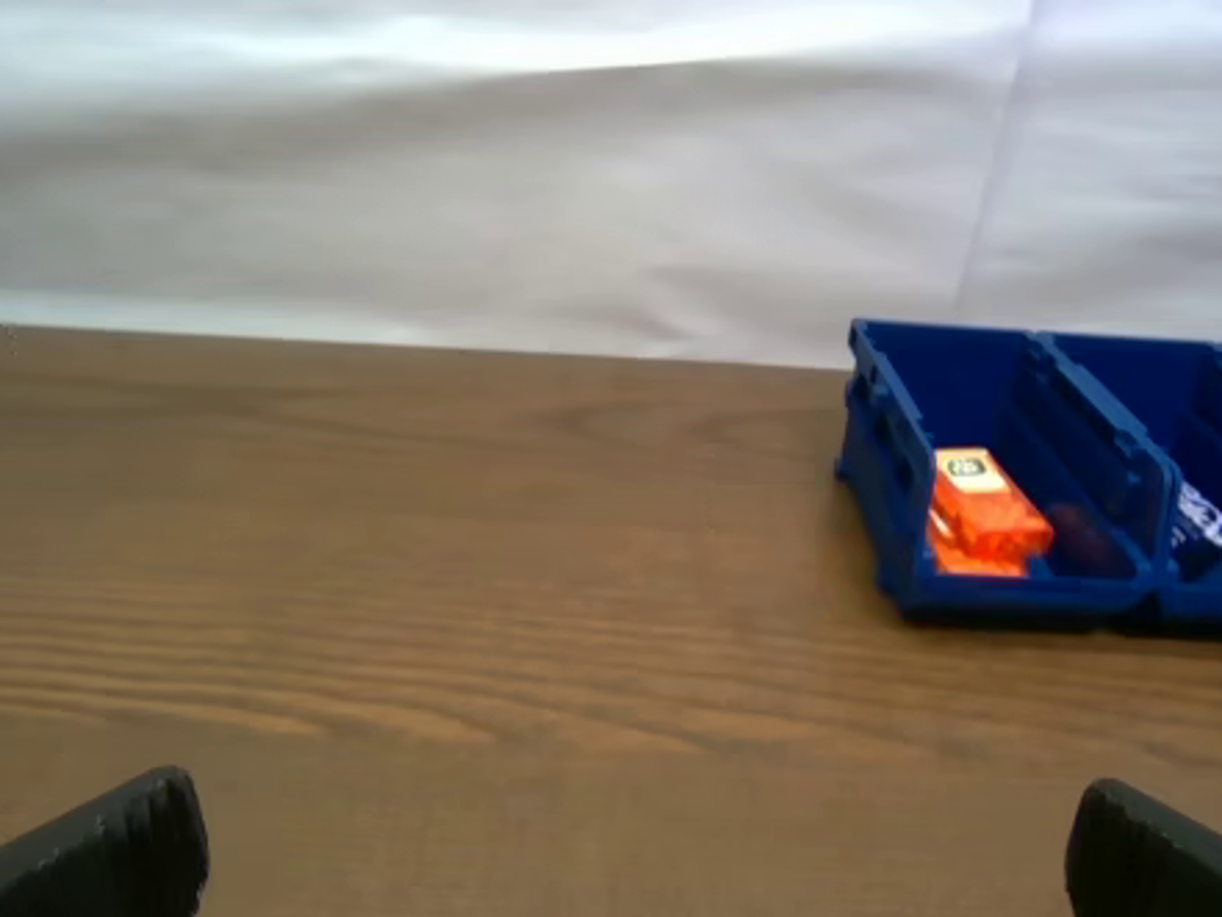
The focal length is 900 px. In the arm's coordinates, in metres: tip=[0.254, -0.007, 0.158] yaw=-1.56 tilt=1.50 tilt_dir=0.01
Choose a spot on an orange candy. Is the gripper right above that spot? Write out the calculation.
Orange candy: pixel (987, 519)
Spot straight below the gripper: below the image
Offset right in the image ~ 0.149 m
Offset up in the image ~ 0.271 m
Image right, in the arm's axes = (cos(yaw), sin(yaw)) = (cos(-1.56), sin(-1.56)) = (0.011, -1.000)
Image up, in the arm's axes = (-sin(yaw), cos(yaw)) = (1.000, 0.011)
Move = offset right * image right + offset up * image up = 0.149 * (0.011, -1.000) + 0.271 * (1.000, 0.011) = (0.273, -0.146) m
Target = tip + move = (0.254, -0.007) + (0.273, -0.146) = (0.527, -0.153) m
Length of the move = sqrt(0.273**2 + (-0.146)**2) = 0.310 m
Lined up (within 0.02 m)? 0.310 >= 0.02, so no
